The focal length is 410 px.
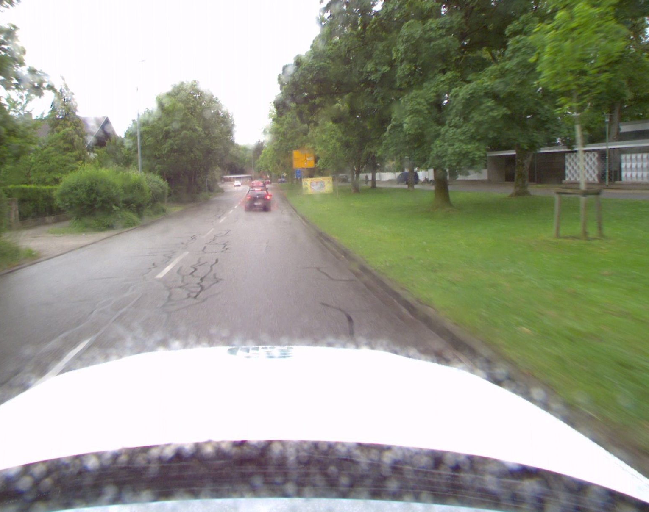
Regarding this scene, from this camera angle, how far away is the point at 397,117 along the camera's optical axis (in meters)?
14.5

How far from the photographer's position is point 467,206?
1838 cm

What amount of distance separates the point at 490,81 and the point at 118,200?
1557 cm

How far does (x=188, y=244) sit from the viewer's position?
35.9ft

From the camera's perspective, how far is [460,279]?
20.6 ft

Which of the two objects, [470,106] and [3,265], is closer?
[3,265]

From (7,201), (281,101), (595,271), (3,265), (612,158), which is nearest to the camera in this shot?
(595,271)

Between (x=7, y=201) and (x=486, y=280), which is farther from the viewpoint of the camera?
(x=7, y=201)

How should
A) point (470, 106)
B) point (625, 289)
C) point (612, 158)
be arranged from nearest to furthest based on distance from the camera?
point (625, 289)
point (470, 106)
point (612, 158)

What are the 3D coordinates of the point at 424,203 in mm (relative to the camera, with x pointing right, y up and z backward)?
(5036, 2830, -22649)

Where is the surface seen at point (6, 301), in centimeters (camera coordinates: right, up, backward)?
(-487, -72, -574)

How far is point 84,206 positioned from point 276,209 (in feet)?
42.9

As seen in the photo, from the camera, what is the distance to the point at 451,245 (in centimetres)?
944

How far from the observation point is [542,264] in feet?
24.1

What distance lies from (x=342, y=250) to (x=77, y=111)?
34.5 metres

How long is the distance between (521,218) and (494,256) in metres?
7.03

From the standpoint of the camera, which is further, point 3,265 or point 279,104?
point 279,104

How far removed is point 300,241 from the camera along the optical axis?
11716 mm

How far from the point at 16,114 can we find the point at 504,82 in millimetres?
14123

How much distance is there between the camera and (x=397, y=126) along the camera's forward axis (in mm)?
14602

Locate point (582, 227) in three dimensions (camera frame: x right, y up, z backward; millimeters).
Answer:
(6245, 822, -11514)

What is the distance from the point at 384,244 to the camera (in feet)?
32.3

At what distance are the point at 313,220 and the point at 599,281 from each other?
446 inches
